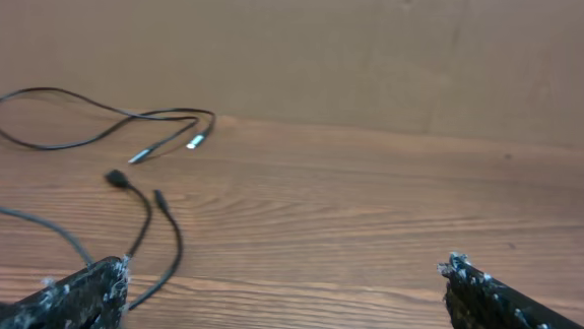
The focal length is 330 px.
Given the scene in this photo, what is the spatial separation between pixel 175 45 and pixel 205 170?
25.2 centimetres

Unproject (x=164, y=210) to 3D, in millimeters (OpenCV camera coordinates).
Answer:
(-143, 52, 368)

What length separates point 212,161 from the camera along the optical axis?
473 millimetres

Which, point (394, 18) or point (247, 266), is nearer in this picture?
point (247, 266)

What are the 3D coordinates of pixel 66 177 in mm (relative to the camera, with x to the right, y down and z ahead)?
(-279, 16, 406)

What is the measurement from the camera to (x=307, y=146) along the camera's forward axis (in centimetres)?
54.5

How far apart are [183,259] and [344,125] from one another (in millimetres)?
417

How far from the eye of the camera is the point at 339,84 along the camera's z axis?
1.966ft

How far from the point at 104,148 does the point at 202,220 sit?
219mm

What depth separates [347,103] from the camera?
61.6 cm

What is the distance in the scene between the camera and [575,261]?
36.8 centimetres

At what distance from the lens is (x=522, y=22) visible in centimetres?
55.3

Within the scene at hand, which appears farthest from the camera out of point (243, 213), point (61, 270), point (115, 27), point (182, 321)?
point (115, 27)

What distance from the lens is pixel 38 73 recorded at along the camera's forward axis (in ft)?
1.90

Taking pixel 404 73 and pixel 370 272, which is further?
pixel 404 73

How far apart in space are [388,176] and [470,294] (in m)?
0.42

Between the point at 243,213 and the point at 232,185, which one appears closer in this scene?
the point at 243,213

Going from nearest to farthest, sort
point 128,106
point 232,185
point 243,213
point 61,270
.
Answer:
point 61,270
point 243,213
point 232,185
point 128,106

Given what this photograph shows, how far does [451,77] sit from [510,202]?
25.2 cm

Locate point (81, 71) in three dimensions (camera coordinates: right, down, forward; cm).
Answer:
(-37.4, -16.5, 58.0)

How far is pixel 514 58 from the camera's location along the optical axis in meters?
0.58

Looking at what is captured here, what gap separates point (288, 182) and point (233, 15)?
300 mm

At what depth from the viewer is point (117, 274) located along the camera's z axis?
91 mm
